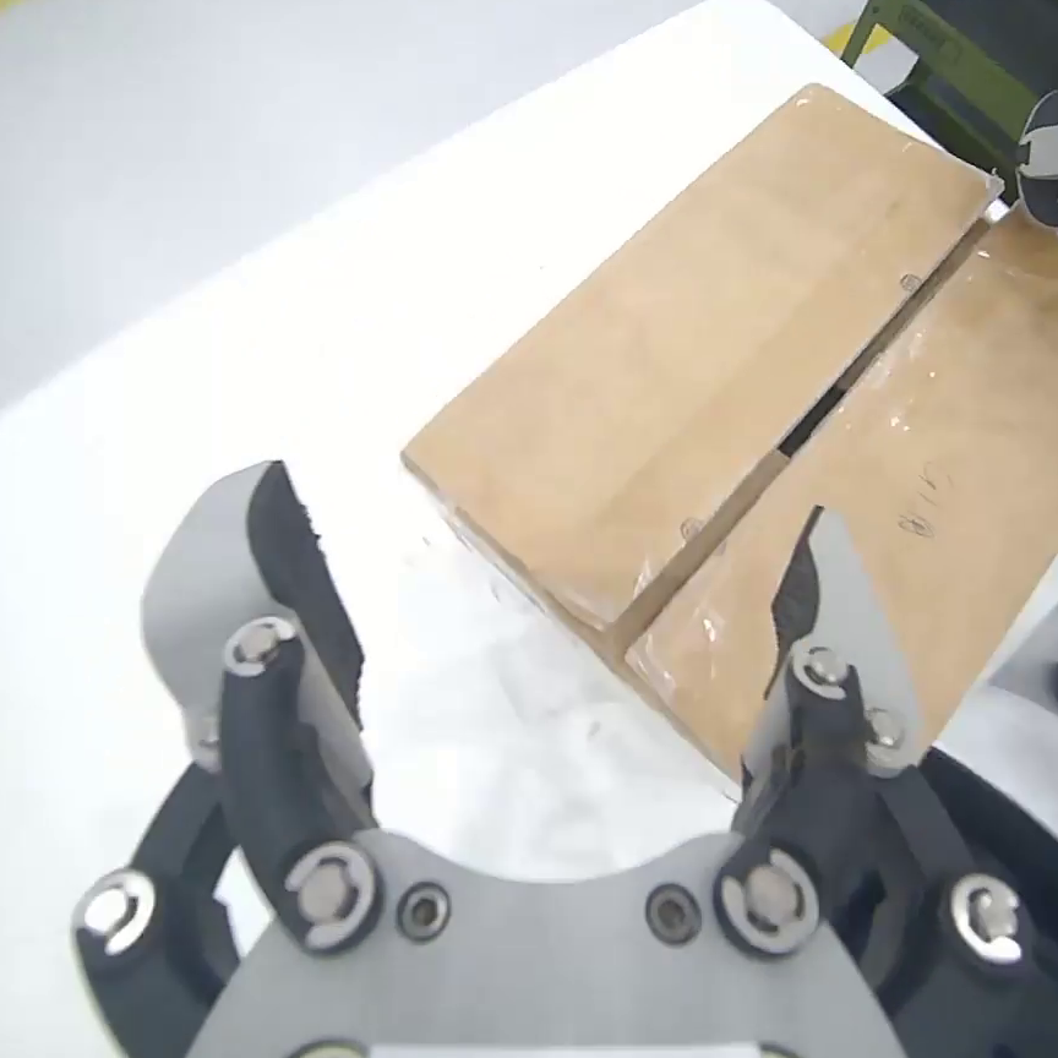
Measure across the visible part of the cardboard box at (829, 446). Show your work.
Real span ~ 24.0 cm
Endpoints: (616, 253), (1014, 614)
Span in pixels = sqrt((1014 - 616)**2 + (614 - 253)**2) = 537 px
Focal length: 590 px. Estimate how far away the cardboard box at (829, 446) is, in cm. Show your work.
Depth = focal length * real span / span in pixels = 590 * 24.0 / 537 = 26.4 cm
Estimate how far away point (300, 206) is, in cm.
121.4
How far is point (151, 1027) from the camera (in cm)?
5.7
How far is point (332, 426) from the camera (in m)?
0.43
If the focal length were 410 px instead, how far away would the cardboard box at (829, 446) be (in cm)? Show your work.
Depth = focal length * real span / span in pixels = 410 * 24.0 / 537 = 18.3 cm
